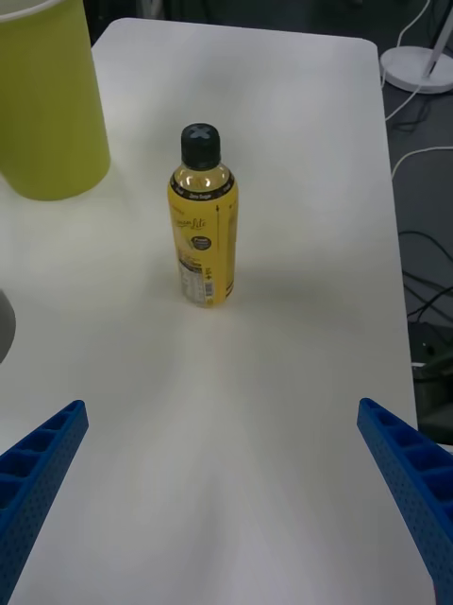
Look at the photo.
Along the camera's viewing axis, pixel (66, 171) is 502 millimeters out.
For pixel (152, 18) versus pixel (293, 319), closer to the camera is pixel (293, 319).
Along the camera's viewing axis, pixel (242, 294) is 452 millimeters out.
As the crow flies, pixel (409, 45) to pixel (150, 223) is 2847 millimeters.
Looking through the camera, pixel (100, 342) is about 414 millimeters away.
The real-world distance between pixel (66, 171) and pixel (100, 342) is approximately 252 millimeters.
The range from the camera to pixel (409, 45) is 2448 millimeters.
